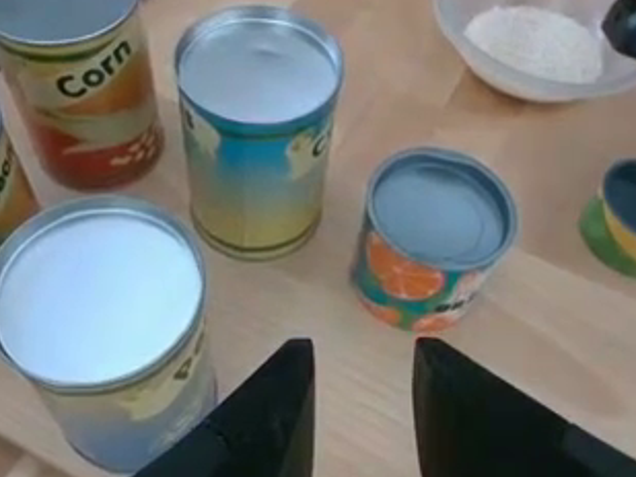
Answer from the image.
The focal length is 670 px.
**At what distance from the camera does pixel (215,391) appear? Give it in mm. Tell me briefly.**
Around 285 mm.

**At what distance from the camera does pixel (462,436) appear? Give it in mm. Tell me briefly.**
Around 81 mm.

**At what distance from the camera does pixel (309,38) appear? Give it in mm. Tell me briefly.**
Around 277 mm.

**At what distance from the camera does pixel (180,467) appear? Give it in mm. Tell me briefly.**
Around 63 mm.

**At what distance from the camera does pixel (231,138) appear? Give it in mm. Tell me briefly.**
Around 258 mm.

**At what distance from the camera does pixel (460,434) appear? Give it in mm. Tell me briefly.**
Around 81 mm.

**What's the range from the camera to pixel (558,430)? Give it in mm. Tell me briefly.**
About 73 mm from the camera.

